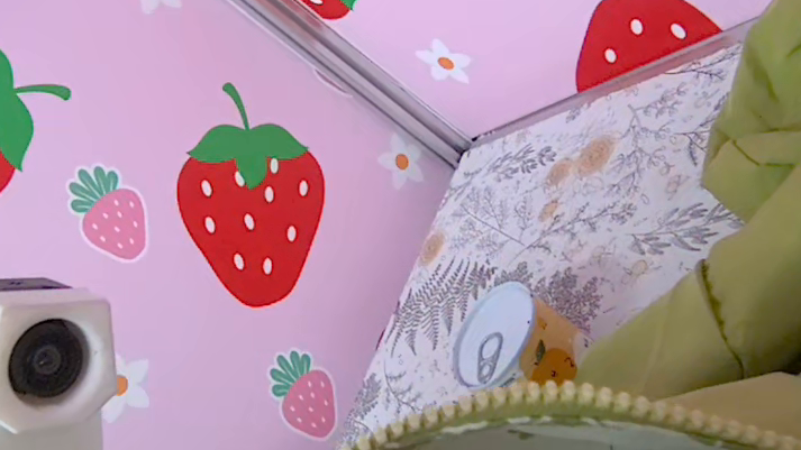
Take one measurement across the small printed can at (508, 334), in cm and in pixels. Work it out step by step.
Real size ≈ 8.1 cm
Opposite edges: (454, 339), (576, 328)
Apparent size = √((576 - 454)² + (339 - 328)²) = 122 px
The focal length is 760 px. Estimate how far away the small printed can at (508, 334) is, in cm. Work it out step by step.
Depth = focal length × real size / apparent size = 760 × 8.1 / 122 = 50.5 cm
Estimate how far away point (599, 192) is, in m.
0.589
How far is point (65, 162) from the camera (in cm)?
74.7
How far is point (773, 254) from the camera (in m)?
0.292
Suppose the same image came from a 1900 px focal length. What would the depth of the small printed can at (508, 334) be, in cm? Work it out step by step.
Depth = focal length × real size / apparent size = 1900 × 8.1 / 122 = 126.1 cm
